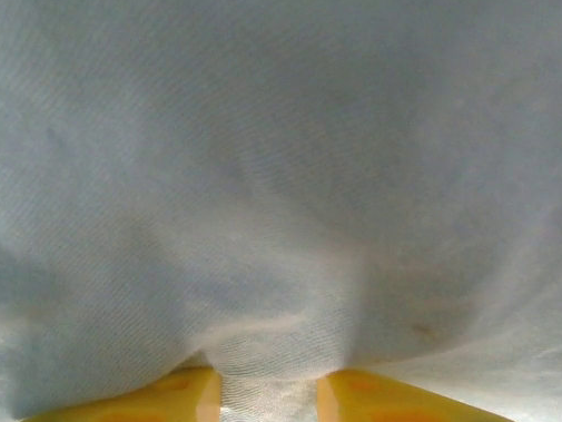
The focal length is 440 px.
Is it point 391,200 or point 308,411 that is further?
point 308,411

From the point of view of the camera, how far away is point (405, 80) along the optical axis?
0.054 m

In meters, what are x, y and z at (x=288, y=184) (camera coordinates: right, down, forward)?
(0.001, -0.004, 0.062)

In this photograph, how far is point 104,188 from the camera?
0.200 ft

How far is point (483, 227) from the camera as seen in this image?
0.069 meters

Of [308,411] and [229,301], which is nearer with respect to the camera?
[229,301]

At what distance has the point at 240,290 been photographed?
7.5cm

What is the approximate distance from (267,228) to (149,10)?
0.034m

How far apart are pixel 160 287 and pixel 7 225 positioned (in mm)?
26

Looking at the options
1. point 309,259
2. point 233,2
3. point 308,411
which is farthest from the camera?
point 308,411

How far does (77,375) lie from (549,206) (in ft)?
0.279

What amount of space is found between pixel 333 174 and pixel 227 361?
4.7cm

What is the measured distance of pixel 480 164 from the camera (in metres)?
0.061

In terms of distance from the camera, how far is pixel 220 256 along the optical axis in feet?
0.229

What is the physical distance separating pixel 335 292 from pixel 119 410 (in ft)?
0.133

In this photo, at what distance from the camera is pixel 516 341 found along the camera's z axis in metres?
0.087

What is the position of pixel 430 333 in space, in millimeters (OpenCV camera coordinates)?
(29, 23, 84)

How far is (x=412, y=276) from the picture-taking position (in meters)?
0.075

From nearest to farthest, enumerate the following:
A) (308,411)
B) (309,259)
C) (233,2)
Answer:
(233,2) → (309,259) → (308,411)

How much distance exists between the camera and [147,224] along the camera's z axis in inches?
2.57

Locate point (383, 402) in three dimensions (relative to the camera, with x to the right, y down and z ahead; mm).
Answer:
(17, 31, 71)

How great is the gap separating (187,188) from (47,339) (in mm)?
44

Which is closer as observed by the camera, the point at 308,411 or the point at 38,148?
the point at 38,148
